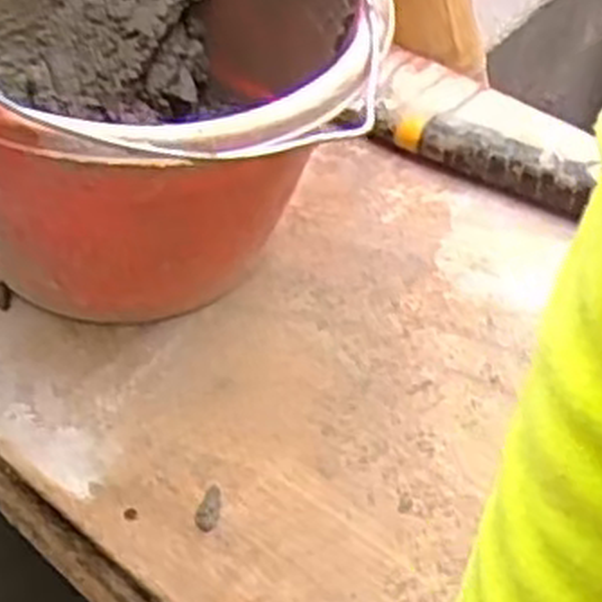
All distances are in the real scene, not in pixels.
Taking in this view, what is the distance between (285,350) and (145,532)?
0.12m

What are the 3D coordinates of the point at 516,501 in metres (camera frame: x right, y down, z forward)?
(0.049, 0.046, 0.237)

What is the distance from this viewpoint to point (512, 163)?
56.3 centimetres

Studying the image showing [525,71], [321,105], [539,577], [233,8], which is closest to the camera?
[539,577]

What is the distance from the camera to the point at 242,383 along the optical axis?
1.582 ft

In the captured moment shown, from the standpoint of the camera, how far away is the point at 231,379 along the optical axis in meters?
0.48

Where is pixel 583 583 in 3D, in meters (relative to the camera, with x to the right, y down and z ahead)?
(0.059, 0.059, 0.218)

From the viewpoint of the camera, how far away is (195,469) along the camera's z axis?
1.477 ft

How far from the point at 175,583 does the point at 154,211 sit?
5.93 inches

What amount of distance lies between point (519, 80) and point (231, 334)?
0.47 meters

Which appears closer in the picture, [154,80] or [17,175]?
[17,175]

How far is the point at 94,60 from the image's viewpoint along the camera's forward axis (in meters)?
0.56

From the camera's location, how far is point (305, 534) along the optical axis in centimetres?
43.3

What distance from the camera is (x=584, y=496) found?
0.709ft

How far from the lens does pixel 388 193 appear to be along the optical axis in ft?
1.88

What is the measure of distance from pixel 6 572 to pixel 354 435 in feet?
0.91

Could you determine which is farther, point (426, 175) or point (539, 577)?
point (426, 175)

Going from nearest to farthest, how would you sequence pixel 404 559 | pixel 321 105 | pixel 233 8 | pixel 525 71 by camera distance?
1. pixel 321 105
2. pixel 404 559
3. pixel 233 8
4. pixel 525 71

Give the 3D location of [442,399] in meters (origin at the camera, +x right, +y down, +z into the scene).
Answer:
(0.066, 0.046, 0.481)

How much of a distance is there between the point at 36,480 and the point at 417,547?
0.17m

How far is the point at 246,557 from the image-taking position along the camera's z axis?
0.43 m

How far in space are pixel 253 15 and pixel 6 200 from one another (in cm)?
18.6
